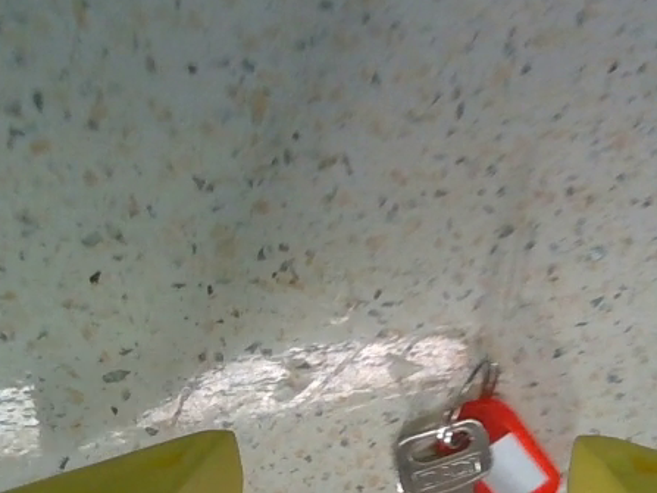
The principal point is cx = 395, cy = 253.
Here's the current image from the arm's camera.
[request] where's the silver key relative to the fingertips? xyz in cm, axes x right, y down, z forward
[reply] (0.9, 2.2, 4.9)
[request] Determine where the red tag lies with respect to the gripper's fingertips, reporting x, y, z in cm with camera axes x right, y down, z forward.
[reply] (3.3, 2.9, 6.3)
